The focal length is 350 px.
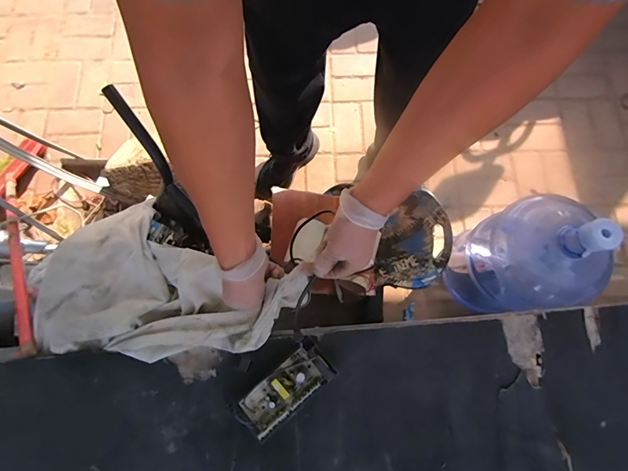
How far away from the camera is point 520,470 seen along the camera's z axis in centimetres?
53.9

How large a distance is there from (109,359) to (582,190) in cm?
141.2

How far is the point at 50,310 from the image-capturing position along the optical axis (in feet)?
1.94

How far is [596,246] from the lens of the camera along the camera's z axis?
643 millimetres

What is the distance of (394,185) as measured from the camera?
38.4 cm

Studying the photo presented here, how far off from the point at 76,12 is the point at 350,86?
39.26 inches

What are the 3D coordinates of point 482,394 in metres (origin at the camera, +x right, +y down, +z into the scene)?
(0.267, 0.252, 0.562)

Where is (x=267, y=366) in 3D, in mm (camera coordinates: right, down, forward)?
(-74, 209, 566)

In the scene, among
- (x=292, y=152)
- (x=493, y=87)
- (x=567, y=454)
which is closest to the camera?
(x=493, y=87)

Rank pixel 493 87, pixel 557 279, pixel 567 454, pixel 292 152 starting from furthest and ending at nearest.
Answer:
1. pixel 292 152
2. pixel 557 279
3. pixel 567 454
4. pixel 493 87

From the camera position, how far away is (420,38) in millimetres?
750

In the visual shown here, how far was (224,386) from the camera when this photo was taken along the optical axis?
559 mm

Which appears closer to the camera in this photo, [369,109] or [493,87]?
[493,87]

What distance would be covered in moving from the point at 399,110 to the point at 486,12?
1.690 feet

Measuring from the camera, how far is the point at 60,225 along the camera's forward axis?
3.547ft

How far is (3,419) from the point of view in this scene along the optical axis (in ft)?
1.78

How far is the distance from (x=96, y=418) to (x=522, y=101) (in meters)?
0.71

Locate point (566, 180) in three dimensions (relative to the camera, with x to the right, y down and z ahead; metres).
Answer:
(0.844, -0.184, 1.184)

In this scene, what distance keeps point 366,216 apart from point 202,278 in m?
0.30

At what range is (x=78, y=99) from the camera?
3.871 ft

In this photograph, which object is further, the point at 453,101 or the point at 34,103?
the point at 34,103

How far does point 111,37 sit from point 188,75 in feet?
4.07

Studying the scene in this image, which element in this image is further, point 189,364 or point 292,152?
point 292,152
